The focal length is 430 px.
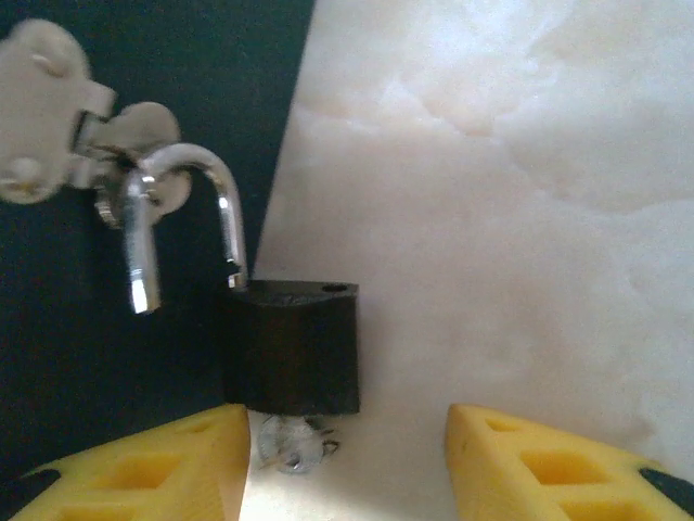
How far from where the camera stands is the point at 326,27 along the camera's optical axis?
11.6cm

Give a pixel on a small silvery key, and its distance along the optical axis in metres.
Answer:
(293, 443), 0.100 metres

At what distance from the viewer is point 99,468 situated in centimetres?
6.5

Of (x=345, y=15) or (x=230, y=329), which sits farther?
(x=345, y=15)

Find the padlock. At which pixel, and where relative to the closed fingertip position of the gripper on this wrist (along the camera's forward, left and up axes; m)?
(291, 345), offset (-0.004, 0.012, 0.018)

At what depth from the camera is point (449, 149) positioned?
10.2 cm

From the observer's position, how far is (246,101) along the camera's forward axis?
0.104 m

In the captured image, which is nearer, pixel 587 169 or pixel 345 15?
pixel 587 169

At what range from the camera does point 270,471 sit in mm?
107

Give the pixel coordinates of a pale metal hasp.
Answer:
[49,109]

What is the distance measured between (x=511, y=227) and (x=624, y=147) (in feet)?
0.093

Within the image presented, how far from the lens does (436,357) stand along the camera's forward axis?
97mm

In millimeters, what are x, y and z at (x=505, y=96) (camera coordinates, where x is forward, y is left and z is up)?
(99, -37, 40)

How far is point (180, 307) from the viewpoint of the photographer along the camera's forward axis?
0.095 m

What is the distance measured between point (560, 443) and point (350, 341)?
44 mm

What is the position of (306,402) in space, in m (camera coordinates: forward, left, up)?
(0.092, 0.009, -0.029)

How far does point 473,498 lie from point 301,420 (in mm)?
41

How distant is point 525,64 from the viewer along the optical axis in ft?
0.323

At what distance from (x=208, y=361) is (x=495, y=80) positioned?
9.6cm
